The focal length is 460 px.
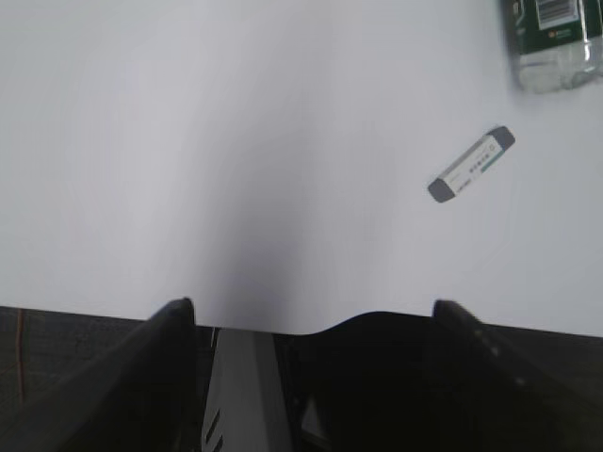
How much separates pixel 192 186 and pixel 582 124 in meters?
0.28

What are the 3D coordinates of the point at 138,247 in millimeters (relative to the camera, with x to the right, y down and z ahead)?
(-105, 24, 299)

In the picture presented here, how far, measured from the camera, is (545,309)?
0.36 meters

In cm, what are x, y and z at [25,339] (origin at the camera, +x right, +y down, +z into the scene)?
(-67.1, 31.7, 113.8)

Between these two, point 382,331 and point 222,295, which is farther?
point 382,331

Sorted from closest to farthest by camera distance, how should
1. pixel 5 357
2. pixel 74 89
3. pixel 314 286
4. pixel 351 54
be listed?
pixel 74 89 < pixel 351 54 < pixel 314 286 < pixel 5 357

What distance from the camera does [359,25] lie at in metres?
0.30

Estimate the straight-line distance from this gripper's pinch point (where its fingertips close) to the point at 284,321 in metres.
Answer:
0.21

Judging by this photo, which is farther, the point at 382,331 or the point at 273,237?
the point at 382,331

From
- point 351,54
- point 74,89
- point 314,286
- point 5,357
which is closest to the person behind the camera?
point 74,89

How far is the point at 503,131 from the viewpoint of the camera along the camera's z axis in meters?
0.32

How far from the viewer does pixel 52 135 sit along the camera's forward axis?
27.9cm

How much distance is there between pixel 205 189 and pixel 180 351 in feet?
0.67

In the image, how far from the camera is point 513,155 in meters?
0.33

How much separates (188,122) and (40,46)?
0.301 feet

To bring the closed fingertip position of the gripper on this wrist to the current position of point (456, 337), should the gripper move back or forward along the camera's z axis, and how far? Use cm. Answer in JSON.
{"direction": "back", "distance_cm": 2.0}

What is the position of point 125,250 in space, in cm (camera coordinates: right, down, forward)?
(-11.3, 2.7, 29.8)

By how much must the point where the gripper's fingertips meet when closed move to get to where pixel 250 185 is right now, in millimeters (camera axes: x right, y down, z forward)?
(-36, -51, 184)

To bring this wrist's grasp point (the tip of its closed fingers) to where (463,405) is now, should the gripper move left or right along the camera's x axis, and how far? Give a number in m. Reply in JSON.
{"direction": "right", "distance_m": 0.031}

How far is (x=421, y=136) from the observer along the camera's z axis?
31.7 centimetres

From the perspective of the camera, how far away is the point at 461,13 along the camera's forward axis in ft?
1.00

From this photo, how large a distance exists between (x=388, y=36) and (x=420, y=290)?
17.8cm

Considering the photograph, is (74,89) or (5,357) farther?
(5,357)

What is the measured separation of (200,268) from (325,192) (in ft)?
0.32

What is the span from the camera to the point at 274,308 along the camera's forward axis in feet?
1.06

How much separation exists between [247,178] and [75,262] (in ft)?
0.39

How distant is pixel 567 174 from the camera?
0.34 meters
